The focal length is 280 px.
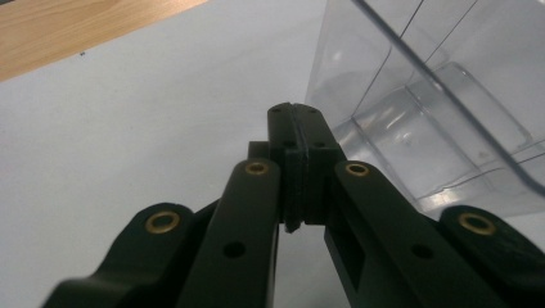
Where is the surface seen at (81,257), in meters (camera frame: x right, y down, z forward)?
(-0.088, 0.047, 0.127)

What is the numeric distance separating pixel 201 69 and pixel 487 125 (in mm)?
182

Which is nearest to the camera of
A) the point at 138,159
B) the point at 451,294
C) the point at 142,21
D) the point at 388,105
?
the point at 451,294

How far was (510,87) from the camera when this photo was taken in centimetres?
17.7

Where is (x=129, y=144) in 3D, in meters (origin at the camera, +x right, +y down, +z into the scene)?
(-0.077, -0.005, 0.150)

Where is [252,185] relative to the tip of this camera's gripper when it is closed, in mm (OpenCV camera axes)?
(-10, 13, -33)

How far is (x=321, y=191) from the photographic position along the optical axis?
89mm

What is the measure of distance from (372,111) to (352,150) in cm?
3.1

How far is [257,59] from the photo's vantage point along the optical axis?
17.5 centimetres

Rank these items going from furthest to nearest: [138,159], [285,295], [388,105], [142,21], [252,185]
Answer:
[142,21], [388,105], [138,159], [285,295], [252,185]

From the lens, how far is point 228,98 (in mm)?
163

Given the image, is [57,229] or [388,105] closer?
[57,229]

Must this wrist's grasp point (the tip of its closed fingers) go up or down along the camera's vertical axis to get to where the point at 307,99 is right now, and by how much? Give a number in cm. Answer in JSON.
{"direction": "up", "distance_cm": 2.8}

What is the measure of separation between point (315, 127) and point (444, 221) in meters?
0.052

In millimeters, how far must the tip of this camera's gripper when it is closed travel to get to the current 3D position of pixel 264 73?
78

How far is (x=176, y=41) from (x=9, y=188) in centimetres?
12.0

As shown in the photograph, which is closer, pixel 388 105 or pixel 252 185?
pixel 252 185

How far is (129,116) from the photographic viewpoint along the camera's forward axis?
157mm

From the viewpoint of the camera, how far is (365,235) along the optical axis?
62mm

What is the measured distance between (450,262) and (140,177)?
136 mm

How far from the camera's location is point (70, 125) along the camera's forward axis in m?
0.153

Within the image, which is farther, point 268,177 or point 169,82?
point 169,82

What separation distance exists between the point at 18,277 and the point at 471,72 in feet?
0.907

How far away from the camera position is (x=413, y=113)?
0.165m

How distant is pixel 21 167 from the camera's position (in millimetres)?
142

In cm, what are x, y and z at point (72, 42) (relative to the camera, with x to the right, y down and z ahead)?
(-13.4, -7.5, 18.5)

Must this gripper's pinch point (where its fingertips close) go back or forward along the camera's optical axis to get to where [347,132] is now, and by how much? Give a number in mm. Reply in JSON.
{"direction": "forward", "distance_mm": 50}
